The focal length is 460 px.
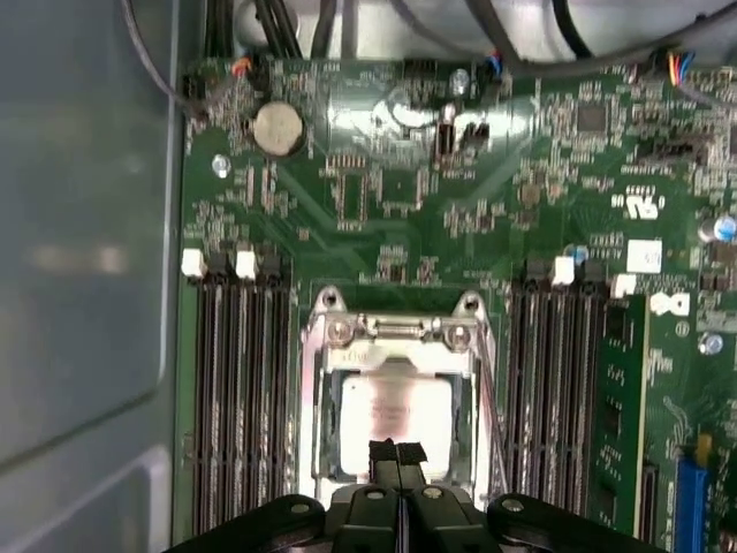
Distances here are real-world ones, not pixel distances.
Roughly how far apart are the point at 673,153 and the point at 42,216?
20.7cm

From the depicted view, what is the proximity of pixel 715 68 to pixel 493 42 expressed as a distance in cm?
9.6

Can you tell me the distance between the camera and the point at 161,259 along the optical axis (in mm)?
179

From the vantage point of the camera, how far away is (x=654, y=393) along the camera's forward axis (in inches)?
6.95

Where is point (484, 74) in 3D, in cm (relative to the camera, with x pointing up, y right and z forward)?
(7.7, 4.3, 16.8)

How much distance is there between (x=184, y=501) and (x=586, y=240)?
0.19 metres

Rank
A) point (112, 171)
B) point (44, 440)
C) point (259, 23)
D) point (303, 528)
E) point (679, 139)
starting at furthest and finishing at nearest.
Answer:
1. point (259, 23)
2. point (679, 139)
3. point (112, 171)
4. point (44, 440)
5. point (303, 528)

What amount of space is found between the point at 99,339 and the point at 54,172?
52 mm

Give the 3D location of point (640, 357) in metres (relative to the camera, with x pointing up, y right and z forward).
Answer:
(-0.024, 0.088, 0.145)

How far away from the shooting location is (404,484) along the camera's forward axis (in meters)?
0.12

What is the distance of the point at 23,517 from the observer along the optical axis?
11.4 centimetres

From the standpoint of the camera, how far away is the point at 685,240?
17.5cm

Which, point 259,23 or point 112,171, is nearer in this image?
point 112,171

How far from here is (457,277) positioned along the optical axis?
180 millimetres

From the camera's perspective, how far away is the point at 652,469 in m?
0.17

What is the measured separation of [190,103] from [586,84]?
6.02 inches

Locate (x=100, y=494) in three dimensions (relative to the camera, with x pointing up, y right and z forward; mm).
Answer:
(-69, -88, 147)

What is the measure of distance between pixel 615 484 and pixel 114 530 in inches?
6.92

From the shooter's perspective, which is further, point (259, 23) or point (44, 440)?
point (259, 23)

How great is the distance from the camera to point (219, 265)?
16.7 centimetres

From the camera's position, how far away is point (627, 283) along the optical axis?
157 millimetres

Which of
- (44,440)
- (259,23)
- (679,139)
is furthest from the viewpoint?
(259,23)

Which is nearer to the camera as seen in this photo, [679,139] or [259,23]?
[679,139]
